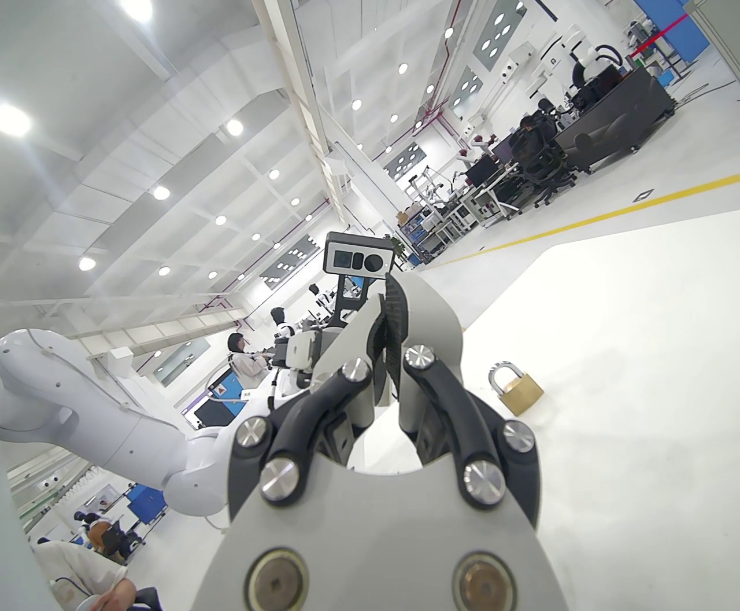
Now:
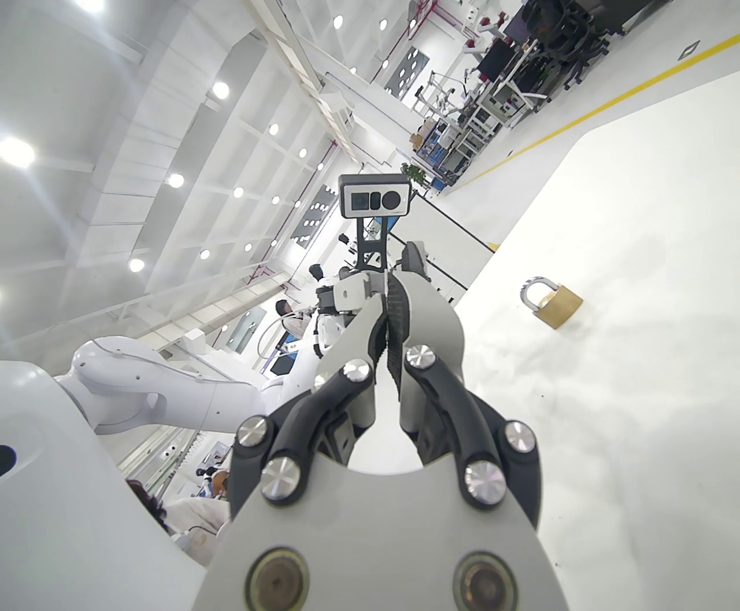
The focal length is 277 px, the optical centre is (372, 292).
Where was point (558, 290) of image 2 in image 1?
[522, 377]
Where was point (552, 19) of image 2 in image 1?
[533, 149]
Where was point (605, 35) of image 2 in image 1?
[574, 170]
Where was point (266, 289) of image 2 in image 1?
[217, 322]
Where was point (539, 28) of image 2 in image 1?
[521, 154]
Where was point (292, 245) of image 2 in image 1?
[259, 284]
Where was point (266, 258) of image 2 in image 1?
[227, 290]
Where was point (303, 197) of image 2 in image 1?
[284, 240]
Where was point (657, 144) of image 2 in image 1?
[618, 267]
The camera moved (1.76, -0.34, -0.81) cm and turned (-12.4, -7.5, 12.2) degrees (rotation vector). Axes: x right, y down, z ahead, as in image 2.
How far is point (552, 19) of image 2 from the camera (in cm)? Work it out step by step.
Match in image 1: (533, 149)
Lens distortion: too large to triangulate
Depth ≈ 282.9 cm
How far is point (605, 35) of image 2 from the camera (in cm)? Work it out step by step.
Match in image 1: (574, 170)
Lens distortion: too large to triangulate
Depth ≈ 284.4 cm
